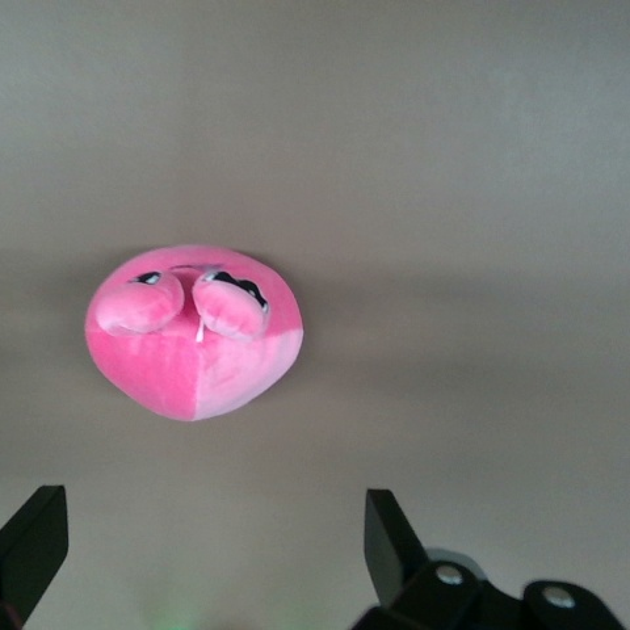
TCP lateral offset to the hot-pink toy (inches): left by 1.2
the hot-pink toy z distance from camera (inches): 14.3
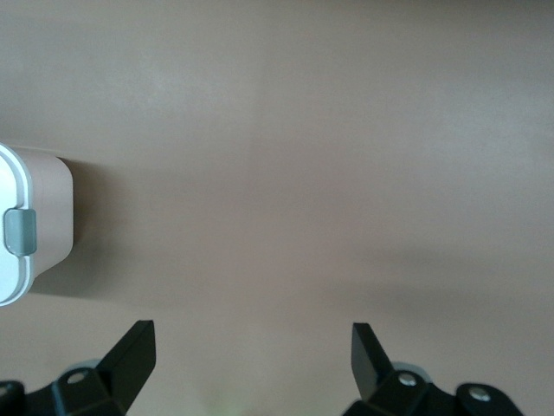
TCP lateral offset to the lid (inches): left by 13.2
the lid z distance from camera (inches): 17.4
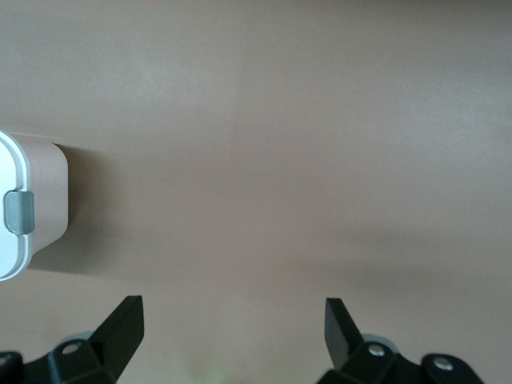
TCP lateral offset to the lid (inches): left by 13.1
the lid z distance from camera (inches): 17.4
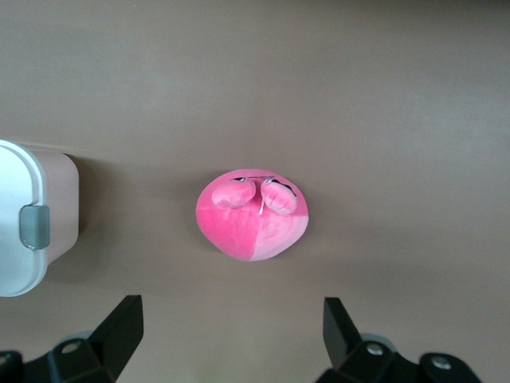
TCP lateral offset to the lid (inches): left by 12.4
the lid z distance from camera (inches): 17.0
